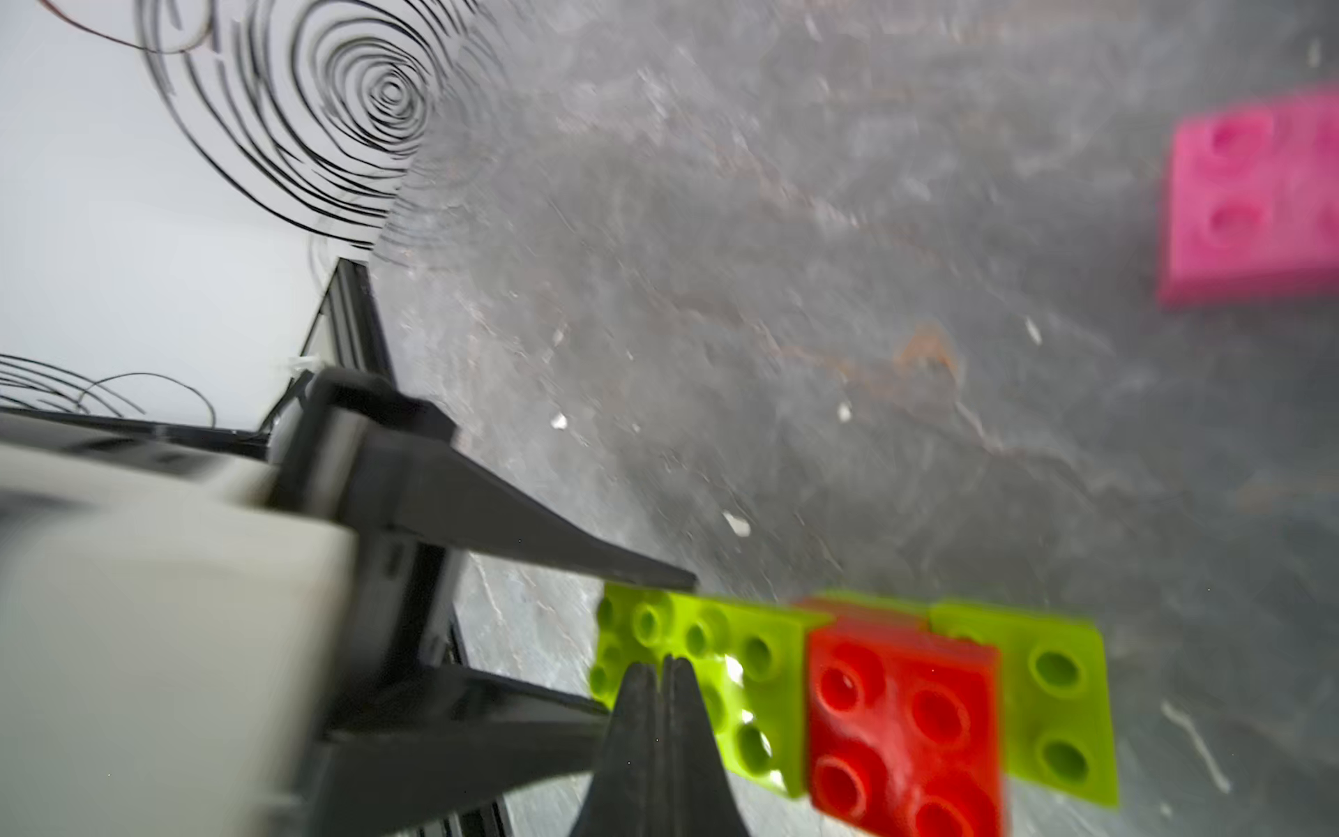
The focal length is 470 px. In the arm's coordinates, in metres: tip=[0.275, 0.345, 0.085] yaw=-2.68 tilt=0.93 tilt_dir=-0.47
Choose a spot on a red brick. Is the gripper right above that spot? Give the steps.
Red brick: at (899, 724)
Where the gripper would land: (707, 665)
Offset right in the picture ≈ 0.040 m
Offset up in the picture ≈ -0.003 m
Picture right, in the arm's axes = (cos(yaw), sin(yaw)) = (cos(-2.68), sin(-2.68)) = (-0.895, -0.445)
Picture up, in the arm's axes = (-sin(yaw), cos(yaw)) = (0.445, -0.895)
Move = offset right × picture right + offset up × picture up = 0.040 × (-0.895, -0.445) + (-0.003) × (0.445, -0.895) = (-0.037, -0.015) m
Goal = tip + move = (0.275, 0.345) + (-0.037, -0.015) = (0.238, 0.330) m
Length of the move = √((-0.037)² + (-0.015)²) = 0.040 m
Lined up (within 0.02 m)? 0.040 ≥ 0.02, so no
